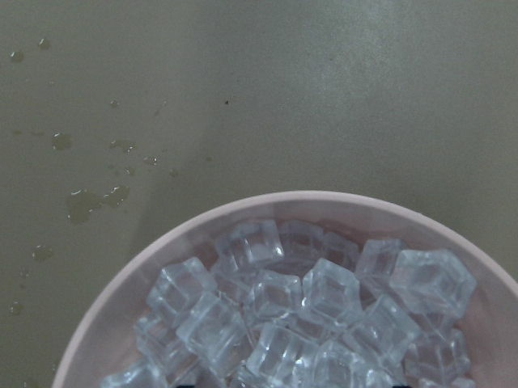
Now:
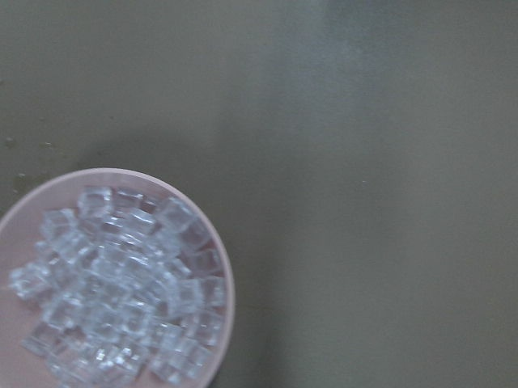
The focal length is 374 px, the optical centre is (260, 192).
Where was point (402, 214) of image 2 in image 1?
out of view
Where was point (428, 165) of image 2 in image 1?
out of view
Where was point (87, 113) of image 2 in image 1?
[225, 111]
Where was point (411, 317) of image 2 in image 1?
out of view
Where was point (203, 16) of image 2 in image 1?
out of view
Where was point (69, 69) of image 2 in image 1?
[192, 44]
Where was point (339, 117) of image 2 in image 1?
out of view
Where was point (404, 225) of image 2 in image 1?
out of view
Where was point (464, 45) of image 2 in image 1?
out of view
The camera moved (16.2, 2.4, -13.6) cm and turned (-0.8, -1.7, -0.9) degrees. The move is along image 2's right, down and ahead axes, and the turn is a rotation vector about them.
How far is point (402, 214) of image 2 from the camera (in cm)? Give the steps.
In image 1: out of view, so can't triangulate
Estimated depth ~ 35.8 cm
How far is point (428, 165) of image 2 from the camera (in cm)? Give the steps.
In image 1: out of view, so can't triangulate
Estimated depth ~ 35.9 cm
